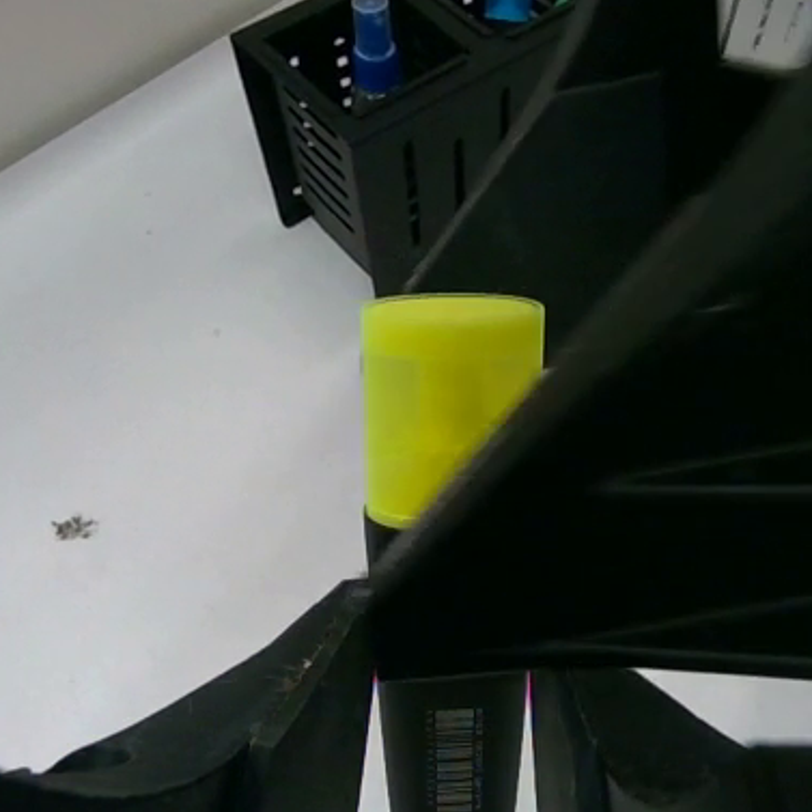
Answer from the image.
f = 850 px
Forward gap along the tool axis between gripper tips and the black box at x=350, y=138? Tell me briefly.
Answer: About 293 mm along the axis.
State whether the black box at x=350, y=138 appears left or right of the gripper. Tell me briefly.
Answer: That's left.
